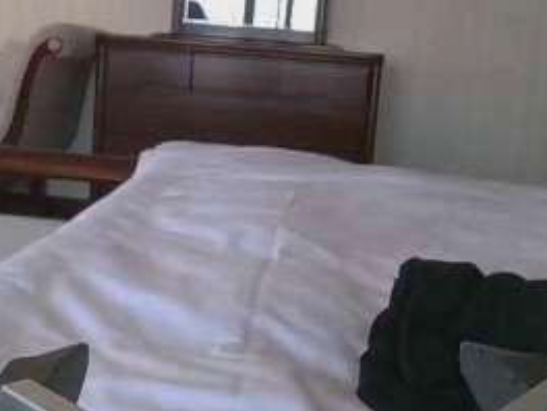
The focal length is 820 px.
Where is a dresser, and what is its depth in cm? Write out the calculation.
Location: (166, 88)
Edges: (95, 94), (377, 101)
Apparent size = √((377 − 95)² + (101 − 94)²) = 282 px
Actual size ≈ 112.0 cm
Depth = focal length × actual size ÷ apparent size = 820 × 112.0 ÷ 282 = 325.7 cm
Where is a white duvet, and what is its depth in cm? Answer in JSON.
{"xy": [224, 285], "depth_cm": 75.6}
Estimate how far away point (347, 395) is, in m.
0.54
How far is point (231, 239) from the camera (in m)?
0.97
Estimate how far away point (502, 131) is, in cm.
360.9
